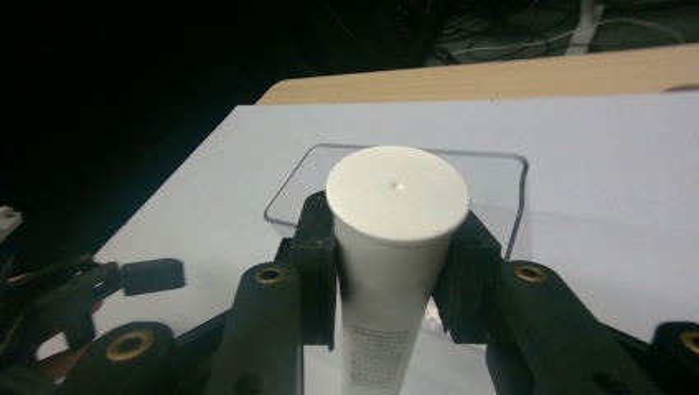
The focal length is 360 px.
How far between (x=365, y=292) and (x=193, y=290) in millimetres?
298

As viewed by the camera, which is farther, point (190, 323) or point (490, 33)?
point (490, 33)

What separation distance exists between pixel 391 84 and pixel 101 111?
62.8cm

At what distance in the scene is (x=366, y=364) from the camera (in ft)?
0.37

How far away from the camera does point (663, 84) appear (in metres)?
0.30

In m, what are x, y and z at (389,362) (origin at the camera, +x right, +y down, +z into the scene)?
(0.013, 0.051, 0.110)

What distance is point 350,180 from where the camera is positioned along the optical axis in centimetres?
7.9

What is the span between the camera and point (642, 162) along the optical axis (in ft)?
0.80

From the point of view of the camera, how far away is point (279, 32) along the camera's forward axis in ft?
4.20

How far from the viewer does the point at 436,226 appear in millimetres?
70

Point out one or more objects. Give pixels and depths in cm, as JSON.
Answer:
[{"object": "tube", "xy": [396, 204], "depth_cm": 7.4}]

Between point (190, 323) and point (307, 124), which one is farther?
point (307, 124)

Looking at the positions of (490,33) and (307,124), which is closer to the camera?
(307,124)

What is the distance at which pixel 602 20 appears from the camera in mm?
1302

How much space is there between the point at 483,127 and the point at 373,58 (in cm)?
119.3

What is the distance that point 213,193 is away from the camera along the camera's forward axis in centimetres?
43.1

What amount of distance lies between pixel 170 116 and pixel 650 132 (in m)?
0.89

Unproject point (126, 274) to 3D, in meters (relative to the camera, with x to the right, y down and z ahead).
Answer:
(-0.151, 0.052, 0.241)
